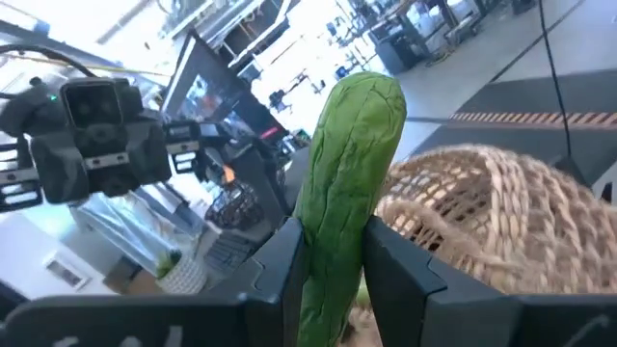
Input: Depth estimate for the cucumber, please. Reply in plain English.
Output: Roughly 99 mm from the viewpoint.
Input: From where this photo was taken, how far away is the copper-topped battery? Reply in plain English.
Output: I can't find the copper-topped battery in this picture.
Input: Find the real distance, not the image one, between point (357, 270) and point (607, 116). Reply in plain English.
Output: Looks like 2174 mm.
